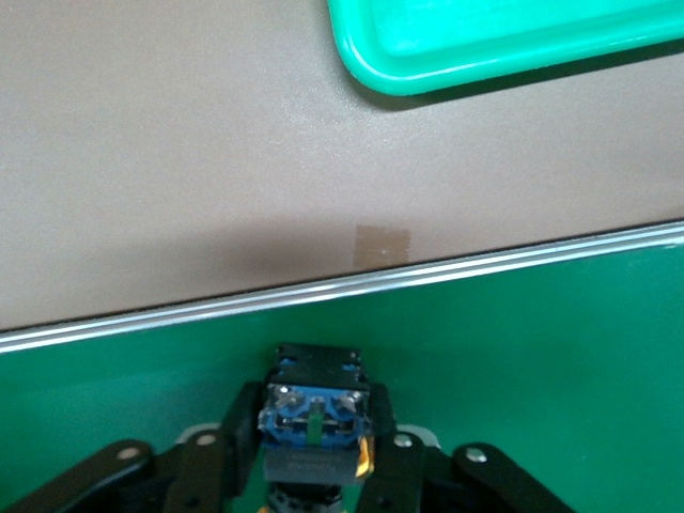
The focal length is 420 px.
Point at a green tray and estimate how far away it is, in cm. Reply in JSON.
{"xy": [404, 47], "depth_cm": 20.1}
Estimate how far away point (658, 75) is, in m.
0.206
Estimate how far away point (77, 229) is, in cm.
21.9
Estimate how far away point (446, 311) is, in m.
0.159
